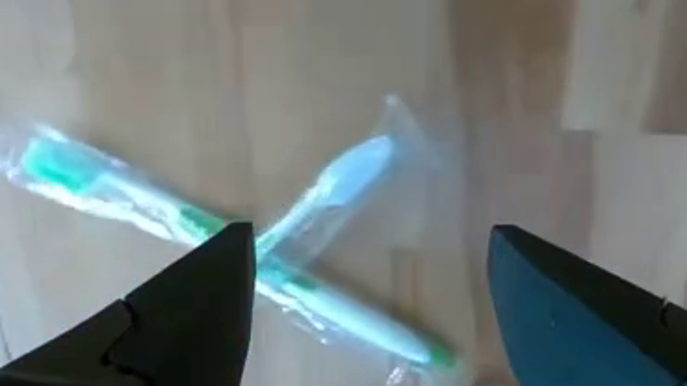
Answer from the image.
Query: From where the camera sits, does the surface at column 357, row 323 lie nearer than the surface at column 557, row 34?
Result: no
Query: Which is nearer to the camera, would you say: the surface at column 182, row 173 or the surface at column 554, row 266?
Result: the surface at column 554, row 266
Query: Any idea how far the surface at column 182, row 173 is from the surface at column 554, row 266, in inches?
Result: 6.9 inches
